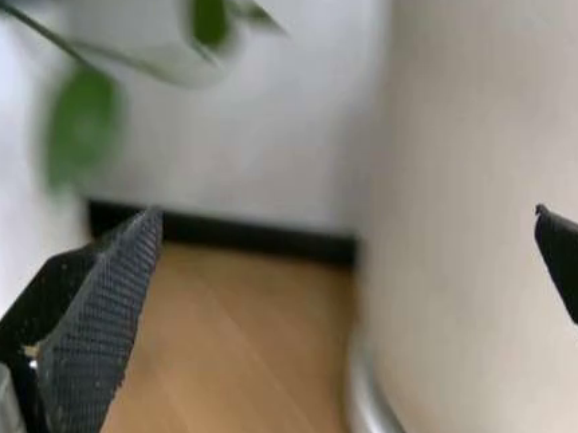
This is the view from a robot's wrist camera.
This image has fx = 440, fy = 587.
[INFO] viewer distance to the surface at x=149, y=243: 0.119 meters
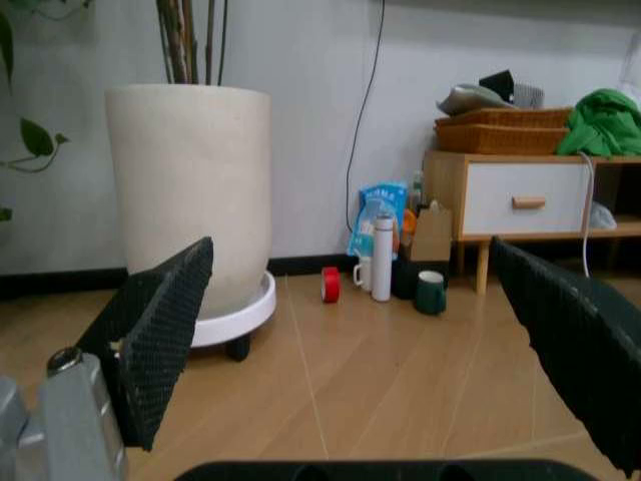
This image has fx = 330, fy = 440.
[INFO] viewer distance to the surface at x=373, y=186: 1.285 meters
